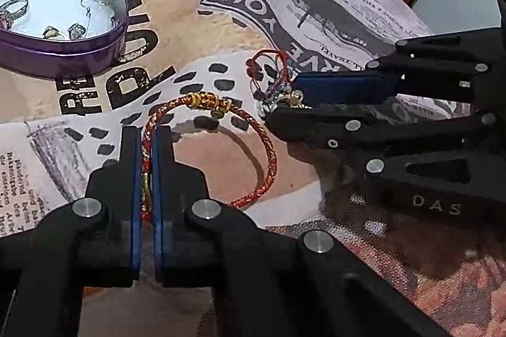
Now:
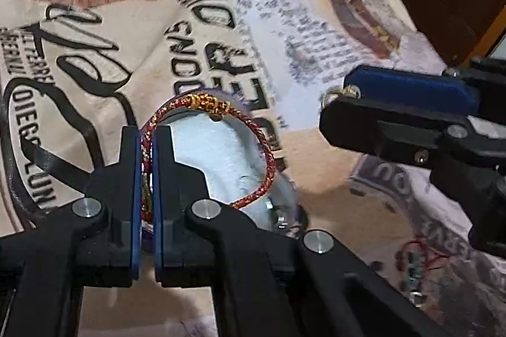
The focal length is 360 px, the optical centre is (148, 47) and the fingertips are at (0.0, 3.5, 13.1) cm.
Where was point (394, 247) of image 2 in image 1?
[244, 55]
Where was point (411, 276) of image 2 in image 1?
[273, 88]
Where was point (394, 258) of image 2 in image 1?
[245, 66]
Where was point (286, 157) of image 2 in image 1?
out of view
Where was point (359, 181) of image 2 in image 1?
[209, 5]
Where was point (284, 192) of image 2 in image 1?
[130, 18]
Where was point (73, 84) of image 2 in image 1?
out of view
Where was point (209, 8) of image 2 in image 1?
out of view
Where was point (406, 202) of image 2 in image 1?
[265, 23]
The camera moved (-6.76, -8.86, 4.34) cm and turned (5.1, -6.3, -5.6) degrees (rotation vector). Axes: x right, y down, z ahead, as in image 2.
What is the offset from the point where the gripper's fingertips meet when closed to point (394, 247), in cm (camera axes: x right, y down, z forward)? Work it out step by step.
Same point in image 1: (244, 55)
Lens distortion: too large to triangulate
Depth ≈ 14.8 cm
Right of the camera ≈ 14.3 cm
Down from the camera ≈ 11.6 cm
Offset = (right, down, depth) − fingertips = (14.3, 11.6, 14.8) − (0.0, 3.5, 13.1) = (14.3, 8.1, 1.7) cm
Would the fingertips close on that exact spot? no
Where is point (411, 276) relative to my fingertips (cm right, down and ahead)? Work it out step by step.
Same point in image 1: (273, 88)
Lens distortion: too large to triangulate
Depth ≈ 13.5 cm
Right of the camera ≈ 15.4 cm
Down from the camera ≈ 13.5 cm
Offset = (right, down, depth) − fingertips = (15.4, 13.5, 13.5) − (0.0, 3.5, 13.1) = (15.4, 10.0, 0.4) cm
Would the fingertips close on that exact spot? no
